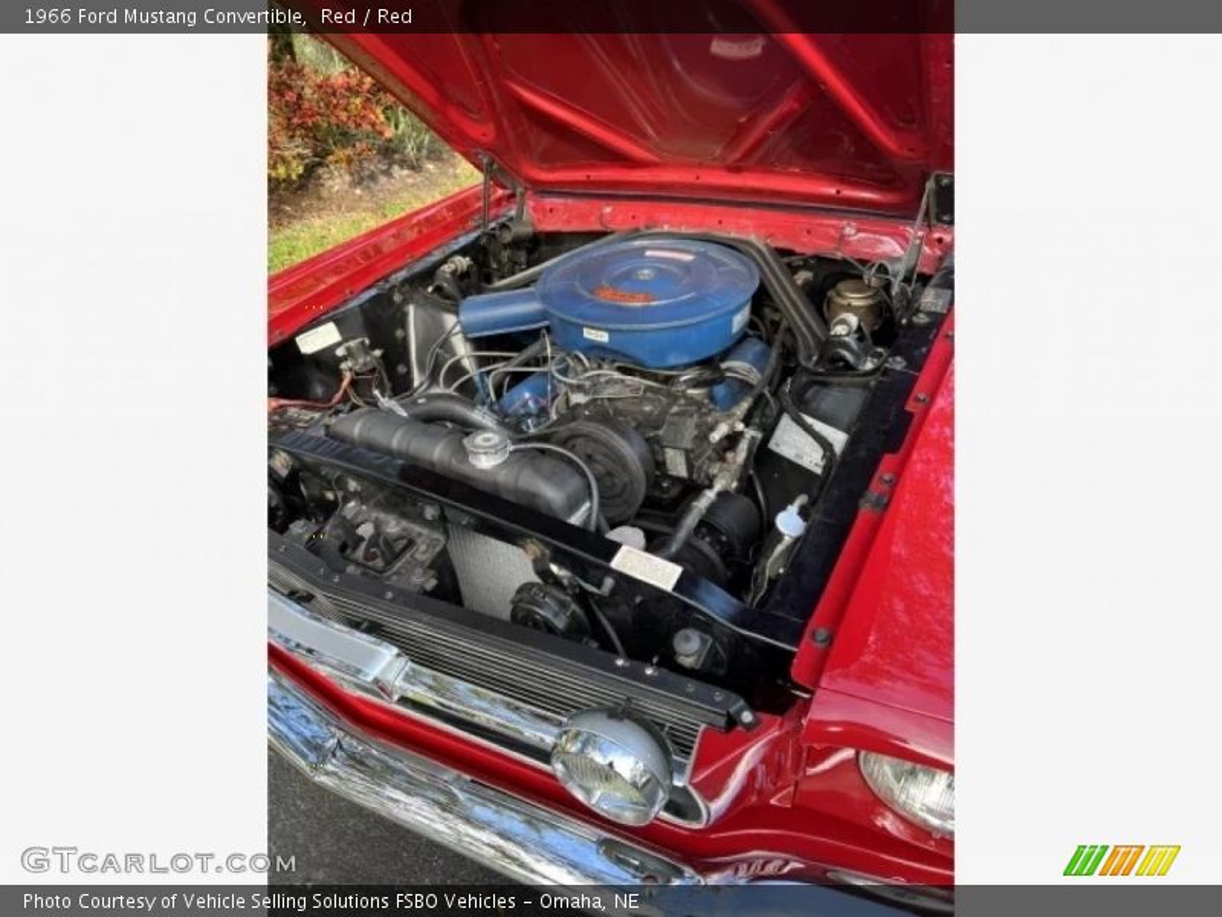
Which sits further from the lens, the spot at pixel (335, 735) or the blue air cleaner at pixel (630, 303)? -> blue air cleaner at pixel (630, 303)
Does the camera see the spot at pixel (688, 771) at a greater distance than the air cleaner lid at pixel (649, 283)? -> no
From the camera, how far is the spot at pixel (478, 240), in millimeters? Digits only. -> 2383
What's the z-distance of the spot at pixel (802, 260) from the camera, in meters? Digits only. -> 2.119
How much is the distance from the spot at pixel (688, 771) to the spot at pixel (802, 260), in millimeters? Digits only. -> 1126
